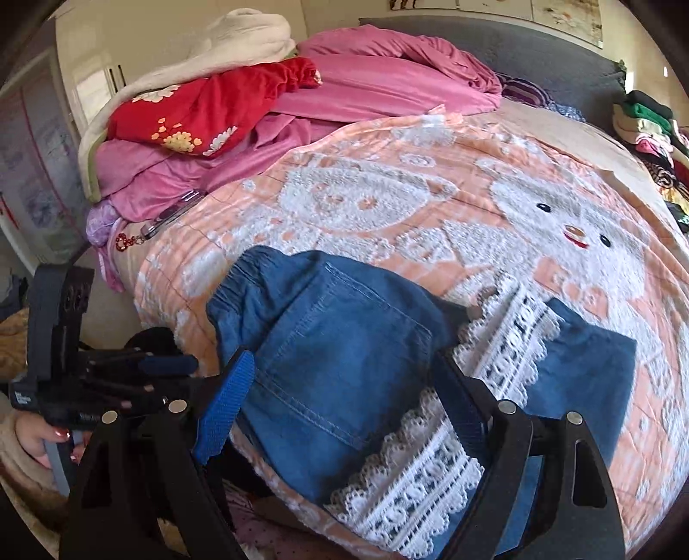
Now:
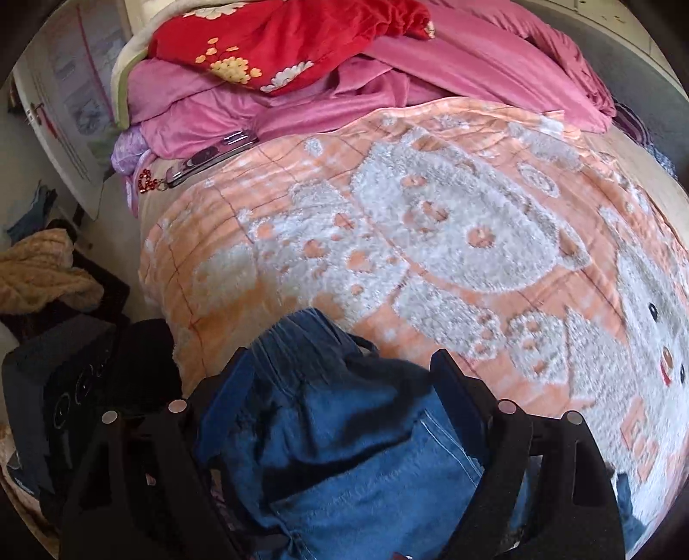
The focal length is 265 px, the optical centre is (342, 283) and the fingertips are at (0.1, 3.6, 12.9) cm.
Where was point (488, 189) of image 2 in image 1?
[368, 174]
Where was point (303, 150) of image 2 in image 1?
[242, 189]
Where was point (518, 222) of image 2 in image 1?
[393, 187]
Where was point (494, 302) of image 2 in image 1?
[382, 232]
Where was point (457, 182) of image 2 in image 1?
[347, 177]
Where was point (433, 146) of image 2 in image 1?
[330, 163]
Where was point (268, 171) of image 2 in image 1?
[221, 208]
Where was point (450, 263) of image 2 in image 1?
[348, 222]
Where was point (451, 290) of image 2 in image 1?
[351, 234]
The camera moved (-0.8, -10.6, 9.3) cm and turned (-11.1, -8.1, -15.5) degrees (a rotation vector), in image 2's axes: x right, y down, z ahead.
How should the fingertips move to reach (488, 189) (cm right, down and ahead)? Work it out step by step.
Match in image 1: (368, 174)
Lens distortion: too large to triangulate
Estimated depth ≈ 22.0 cm
Right of the camera ≈ 14.4 cm
Down from the camera ≈ -9.2 cm
Offset = (right, down, depth) - fingertips = (14.4, -9.2, 22.0) - (0.1, 3.6, 12.9) = (14.3, -12.8, 9.1) cm
Between the fingers? no
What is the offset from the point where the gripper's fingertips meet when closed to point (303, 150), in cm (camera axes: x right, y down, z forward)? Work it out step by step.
Match in image 1: (242, 189)
Lens distortion: too large to triangulate
Estimated depth ≈ 28.5 cm
Right of the camera ≈ -4.6 cm
Down from the camera ≈ -15.9 cm
Offset = (right, down, depth) - fingertips = (-4.6, -15.9, 28.5) - (0.1, 3.6, 12.9) = (-4.7, -19.5, 15.6) cm
Between the fingers? no
